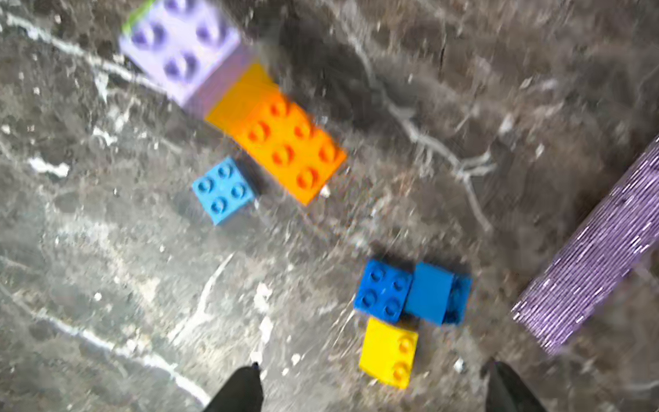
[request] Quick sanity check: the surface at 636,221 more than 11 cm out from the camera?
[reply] yes
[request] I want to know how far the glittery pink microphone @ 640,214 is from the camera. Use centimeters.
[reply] 24
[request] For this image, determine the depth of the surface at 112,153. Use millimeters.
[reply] 304
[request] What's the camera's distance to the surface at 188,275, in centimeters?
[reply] 30
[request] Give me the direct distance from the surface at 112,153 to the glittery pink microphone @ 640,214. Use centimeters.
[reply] 37
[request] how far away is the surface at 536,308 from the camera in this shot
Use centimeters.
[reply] 25
